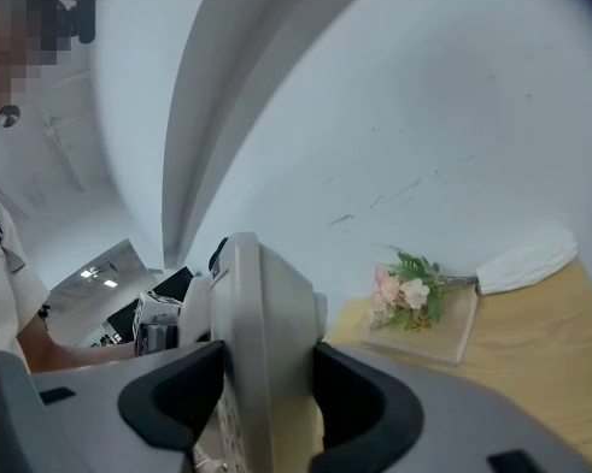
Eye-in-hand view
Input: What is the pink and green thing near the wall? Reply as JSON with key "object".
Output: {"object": "flowers"}
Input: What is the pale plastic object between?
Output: the black gripper fingers
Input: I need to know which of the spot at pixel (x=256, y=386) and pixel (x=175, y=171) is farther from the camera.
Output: pixel (x=175, y=171)
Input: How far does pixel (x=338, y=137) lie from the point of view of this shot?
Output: 373 mm
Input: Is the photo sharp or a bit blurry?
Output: a bit blurry
